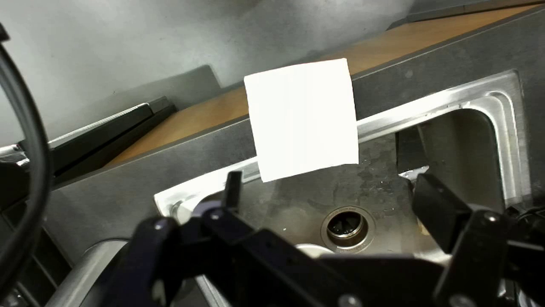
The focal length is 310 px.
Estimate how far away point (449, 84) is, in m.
0.422
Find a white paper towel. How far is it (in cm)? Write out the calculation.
Pixel: (299, 94)
Edge pixels: (294, 65), (313, 170)
Size in pixels = sqrt((313 - 294)^2 + (170 - 65)^2) = 107 px
True size ≈ 15.0 cm
Depth = focal length * true size / size in pixels = 310 * 15.0 / 107 = 43.5 cm
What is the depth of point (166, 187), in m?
0.470
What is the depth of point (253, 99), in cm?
43.1
